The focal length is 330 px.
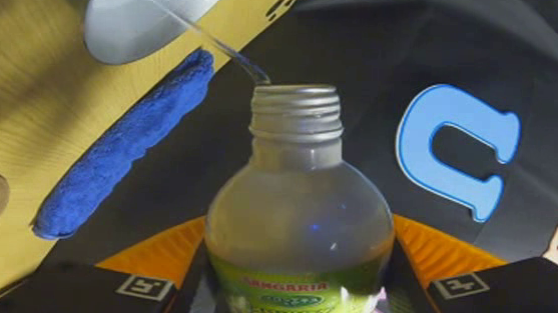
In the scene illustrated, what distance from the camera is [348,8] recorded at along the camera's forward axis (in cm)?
57.4

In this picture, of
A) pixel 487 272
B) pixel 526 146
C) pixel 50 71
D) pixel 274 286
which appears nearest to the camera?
pixel 487 272

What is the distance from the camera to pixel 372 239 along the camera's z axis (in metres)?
0.097

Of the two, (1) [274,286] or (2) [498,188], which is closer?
(1) [274,286]

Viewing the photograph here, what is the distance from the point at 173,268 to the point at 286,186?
0.051 meters

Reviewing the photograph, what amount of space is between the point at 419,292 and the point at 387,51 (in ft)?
1.909

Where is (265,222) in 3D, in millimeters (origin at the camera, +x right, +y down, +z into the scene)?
(-4, 24, 97)

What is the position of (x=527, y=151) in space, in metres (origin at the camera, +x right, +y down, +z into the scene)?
(0.521, 0.018, 0.523)

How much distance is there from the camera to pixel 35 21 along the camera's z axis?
106mm

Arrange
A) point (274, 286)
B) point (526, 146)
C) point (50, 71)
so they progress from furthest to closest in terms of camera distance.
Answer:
point (526, 146) > point (50, 71) > point (274, 286)

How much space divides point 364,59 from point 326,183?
553mm

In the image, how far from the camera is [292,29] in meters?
0.616

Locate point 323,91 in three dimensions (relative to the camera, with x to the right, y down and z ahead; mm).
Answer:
(14, -23, 98)

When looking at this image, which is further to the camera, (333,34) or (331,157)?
(333,34)

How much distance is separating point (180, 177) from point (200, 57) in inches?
9.69

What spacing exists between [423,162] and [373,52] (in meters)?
0.263

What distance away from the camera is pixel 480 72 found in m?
0.524

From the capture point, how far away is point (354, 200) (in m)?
0.099

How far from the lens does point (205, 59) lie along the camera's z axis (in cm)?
36.6

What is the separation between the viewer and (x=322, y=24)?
59.8 centimetres

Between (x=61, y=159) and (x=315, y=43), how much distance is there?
20.75 inches

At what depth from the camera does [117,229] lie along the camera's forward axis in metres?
0.491

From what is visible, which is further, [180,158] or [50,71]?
[180,158]
